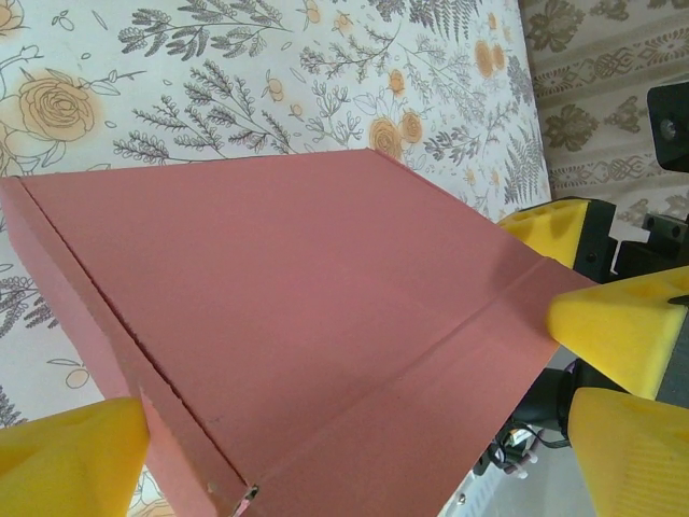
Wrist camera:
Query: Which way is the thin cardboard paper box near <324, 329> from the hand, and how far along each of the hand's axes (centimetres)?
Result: Looks like 0.9 cm left, 0.1 cm up and 3.0 cm forward.
